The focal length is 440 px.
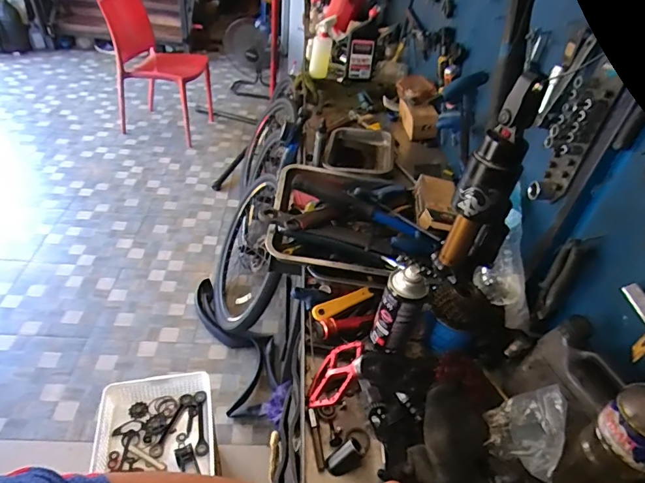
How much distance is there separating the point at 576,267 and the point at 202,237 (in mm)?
1833

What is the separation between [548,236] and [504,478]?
39.7 cm

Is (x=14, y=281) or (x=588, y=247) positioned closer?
(x=588, y=247)

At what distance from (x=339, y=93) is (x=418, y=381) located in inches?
52.77

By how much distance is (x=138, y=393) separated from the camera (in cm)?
110.6

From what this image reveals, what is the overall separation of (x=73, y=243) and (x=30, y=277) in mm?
249

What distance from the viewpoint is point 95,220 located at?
7.320ft

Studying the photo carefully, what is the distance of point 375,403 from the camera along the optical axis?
2.169 feet

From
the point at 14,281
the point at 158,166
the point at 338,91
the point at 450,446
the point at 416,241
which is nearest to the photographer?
the point at 450,446

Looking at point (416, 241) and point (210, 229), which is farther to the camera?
point (210, 229)

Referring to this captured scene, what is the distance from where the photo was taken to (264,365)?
1.706 m

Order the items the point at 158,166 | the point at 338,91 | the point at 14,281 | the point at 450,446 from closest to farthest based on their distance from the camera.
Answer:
1. the point at 450,446
2. the point at 338,91
3. the point at 14,281
4. the point at 158,166

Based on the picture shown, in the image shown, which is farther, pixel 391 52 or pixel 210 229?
pixel 210 229

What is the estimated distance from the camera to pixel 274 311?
185.2 cm

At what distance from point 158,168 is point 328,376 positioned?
231.8 cm

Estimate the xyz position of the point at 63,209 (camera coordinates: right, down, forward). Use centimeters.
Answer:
(-133.4, -16.7, 226.1)

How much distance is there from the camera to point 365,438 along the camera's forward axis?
64.8 centimetres

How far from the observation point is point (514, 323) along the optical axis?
756 millimetres

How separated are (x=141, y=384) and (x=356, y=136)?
3.052 feet

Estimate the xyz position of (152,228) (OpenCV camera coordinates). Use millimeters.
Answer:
(-890, -70, 2295)

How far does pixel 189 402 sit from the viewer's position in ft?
3.685

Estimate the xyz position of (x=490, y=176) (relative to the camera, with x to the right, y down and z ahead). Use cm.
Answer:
(17.9, -6.9, 46.7)

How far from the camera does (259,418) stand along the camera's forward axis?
59.60 inches
